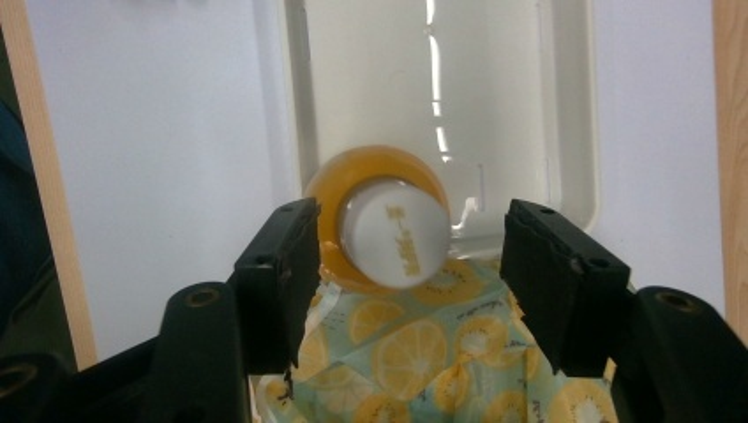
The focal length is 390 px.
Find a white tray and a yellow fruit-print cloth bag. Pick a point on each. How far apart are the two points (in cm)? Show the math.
White tray: pixel (443, 78), depth ≈ 27.4 cm
Yellow fruit-print cloth bag: pixel (422, 355), depth ≈ 20.5 cm
Difference across the image ≈ 17.4 cm
Depth difference = 27.4 − 20.5 = 6.9 cm
Total distance = √(difference across the image² + depth difference²) = √(17.4² + 6.9²) = 18.7 cm
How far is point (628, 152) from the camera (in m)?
0.308
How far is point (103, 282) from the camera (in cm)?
25.1
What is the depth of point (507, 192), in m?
0.291
